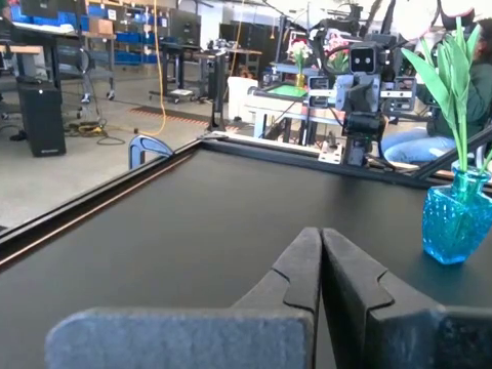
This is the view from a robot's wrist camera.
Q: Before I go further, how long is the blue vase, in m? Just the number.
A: 0.126
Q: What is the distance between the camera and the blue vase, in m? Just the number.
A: 0.410
